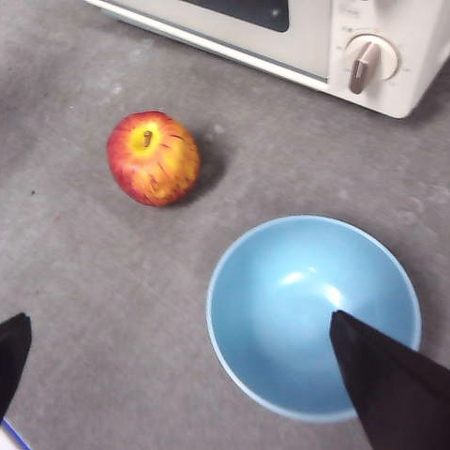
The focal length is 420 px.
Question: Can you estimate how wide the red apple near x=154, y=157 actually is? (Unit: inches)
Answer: 3.1 inches.

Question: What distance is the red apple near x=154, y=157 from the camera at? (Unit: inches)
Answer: 12.5 inches.

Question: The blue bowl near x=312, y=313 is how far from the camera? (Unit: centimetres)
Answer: 29.9 centimetres.

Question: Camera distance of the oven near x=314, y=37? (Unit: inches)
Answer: 12.1 inches.

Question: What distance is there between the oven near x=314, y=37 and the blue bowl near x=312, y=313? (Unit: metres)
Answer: 0.199 metres.

